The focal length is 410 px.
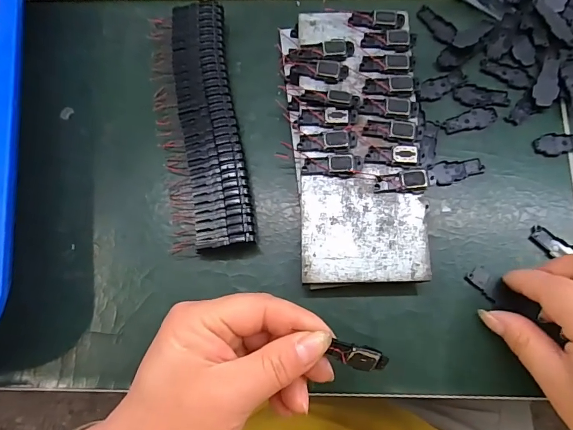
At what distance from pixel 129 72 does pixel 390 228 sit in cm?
22.6

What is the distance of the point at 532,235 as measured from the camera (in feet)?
0.867

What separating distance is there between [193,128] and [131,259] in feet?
0.323

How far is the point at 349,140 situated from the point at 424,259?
9.2 cm

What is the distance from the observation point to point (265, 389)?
0.184 meters

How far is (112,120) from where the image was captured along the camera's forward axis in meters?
0.312

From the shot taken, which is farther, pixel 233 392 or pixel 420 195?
pixel 420 195

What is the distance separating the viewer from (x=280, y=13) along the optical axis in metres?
0.333

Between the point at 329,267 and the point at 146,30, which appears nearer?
the point at 329,267

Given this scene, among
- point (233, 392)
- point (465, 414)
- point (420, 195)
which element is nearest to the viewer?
point (233, 392)

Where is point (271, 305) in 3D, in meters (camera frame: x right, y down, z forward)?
(-0.007, 0.045, 0.199)

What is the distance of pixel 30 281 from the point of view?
27.5cm

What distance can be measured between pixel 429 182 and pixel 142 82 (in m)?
0.221

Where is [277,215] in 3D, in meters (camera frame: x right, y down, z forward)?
(-0.006, 0.001, 0.281)

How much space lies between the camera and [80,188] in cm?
29.6

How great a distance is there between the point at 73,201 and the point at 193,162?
0.089m

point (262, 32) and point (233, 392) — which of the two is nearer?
point (233, 392)

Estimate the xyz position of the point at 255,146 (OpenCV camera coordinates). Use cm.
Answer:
(-2.2, -4.8, 29.9)

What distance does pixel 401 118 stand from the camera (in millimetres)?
276

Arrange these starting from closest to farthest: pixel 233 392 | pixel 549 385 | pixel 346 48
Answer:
1. pixel 233 392
2. pixel 549 385
3. pixel 346 48

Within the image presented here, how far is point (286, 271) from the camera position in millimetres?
270

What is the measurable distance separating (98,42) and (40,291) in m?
0.194

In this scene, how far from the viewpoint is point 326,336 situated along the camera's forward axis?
0.198 meters
